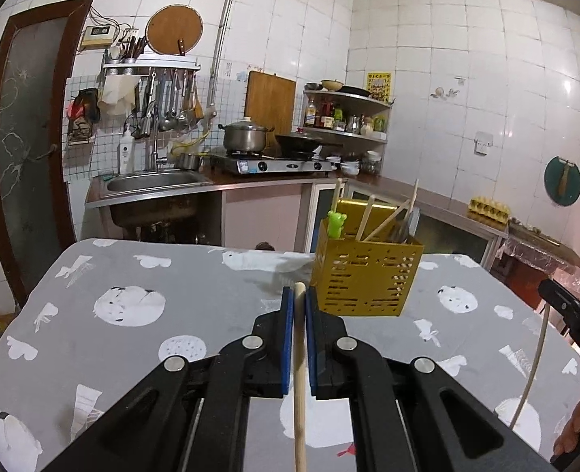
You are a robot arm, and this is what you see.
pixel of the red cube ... No red cube in this image.
distant one of the surface at (x=433, y=123), the surface at (x=395, y=309) ... The surface at (x=433, y=123).
closest between the surface at (x=165, y=266) and the surface at (x=200, y=81) ... The surface at (x=165, y=266).
grey patterned table pixel ... (x=136, y=340)
green-topped utensil position in the image ... (x=334, y=224)
yellow perforated utensil holder pixel ... (x=366, y=279)
egg tray (x, y) ... (x=489, y=208)
